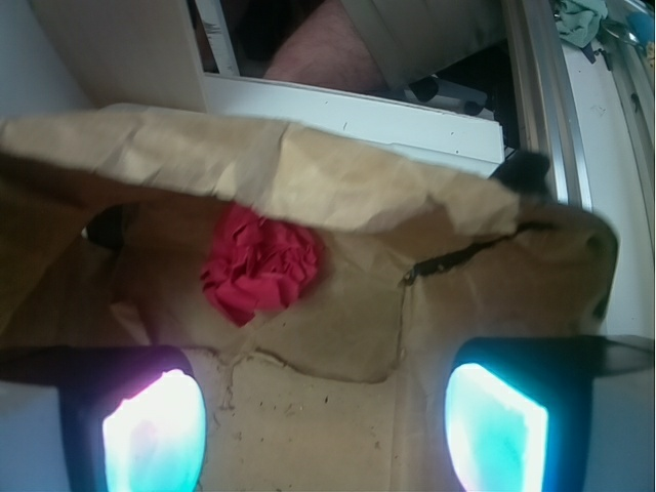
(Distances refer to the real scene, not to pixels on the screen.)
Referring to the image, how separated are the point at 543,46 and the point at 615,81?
0.137 meters

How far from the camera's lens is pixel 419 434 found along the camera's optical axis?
0.168 metres

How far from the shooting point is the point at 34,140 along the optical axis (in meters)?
0.061

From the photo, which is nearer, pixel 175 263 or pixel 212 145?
pixel 212 145

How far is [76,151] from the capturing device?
6.5 centimetres

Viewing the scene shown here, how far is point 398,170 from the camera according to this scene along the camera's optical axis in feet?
0.277

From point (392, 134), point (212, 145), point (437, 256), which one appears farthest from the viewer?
point (392, 134)

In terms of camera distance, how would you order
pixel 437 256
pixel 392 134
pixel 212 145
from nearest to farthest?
pixel 212 145
pixel 437 256
pixel 392 134

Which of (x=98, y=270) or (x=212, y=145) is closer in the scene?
(x=212, y=145)

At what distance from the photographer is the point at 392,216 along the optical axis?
0.087 meters

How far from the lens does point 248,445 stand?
0.169 metres

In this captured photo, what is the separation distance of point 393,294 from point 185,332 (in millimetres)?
114

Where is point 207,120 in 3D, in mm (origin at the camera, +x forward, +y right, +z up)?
(82, -26, 32)

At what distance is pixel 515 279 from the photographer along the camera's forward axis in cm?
10.7

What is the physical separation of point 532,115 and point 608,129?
0.125m

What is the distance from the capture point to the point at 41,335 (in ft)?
0.489

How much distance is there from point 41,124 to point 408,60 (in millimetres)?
564

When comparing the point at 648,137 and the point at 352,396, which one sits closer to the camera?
the point at 352,396

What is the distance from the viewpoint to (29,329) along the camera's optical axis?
14.2 centimetres

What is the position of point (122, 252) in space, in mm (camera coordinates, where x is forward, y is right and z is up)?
(177, -100, -1)

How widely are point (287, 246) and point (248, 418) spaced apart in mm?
92

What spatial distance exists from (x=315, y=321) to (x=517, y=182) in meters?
0.132

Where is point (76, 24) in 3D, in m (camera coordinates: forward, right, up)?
(0.155, -0.118, 0.115)
